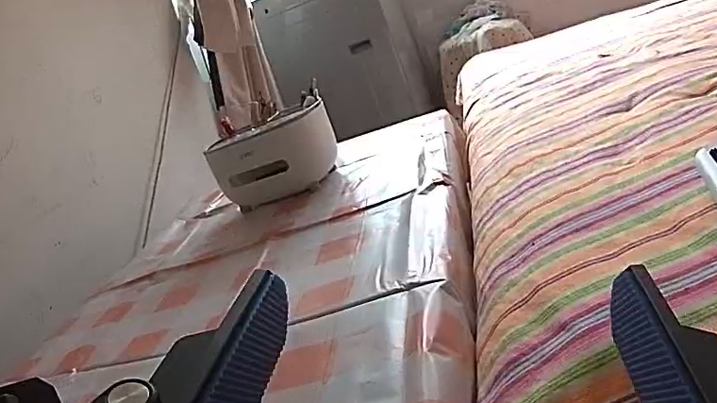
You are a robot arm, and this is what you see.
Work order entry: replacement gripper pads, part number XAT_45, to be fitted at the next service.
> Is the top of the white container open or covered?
Open, with items protruding
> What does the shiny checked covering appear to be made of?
It appears to be made of plastic sheeting.
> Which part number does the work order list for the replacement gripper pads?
The work order lists part number XAT_45.
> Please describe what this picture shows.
The picture shows a tilted indoor view of a surface with a checked, shiny covering that holds a white container of small items, beside a surface draped in striped fabric, with gripper fingers in the foreground.
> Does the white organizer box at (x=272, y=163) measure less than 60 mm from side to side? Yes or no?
no
